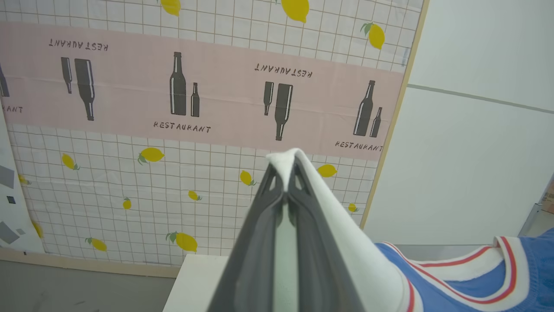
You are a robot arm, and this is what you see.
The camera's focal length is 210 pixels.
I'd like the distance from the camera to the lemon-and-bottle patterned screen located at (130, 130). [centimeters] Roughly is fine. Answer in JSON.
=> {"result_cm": 65}
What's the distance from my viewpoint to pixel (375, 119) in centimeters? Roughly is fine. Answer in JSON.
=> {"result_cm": 71}
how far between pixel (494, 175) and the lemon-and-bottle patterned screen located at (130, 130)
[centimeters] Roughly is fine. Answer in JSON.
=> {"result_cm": 164}
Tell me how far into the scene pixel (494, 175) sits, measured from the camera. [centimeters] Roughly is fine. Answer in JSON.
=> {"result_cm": 104}
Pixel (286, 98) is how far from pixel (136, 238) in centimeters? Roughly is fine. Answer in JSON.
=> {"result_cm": 76}
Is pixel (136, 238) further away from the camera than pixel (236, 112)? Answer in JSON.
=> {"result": true}
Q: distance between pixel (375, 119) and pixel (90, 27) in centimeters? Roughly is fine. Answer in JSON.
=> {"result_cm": 89}
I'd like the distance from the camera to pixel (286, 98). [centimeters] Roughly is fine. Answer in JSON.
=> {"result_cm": 66}
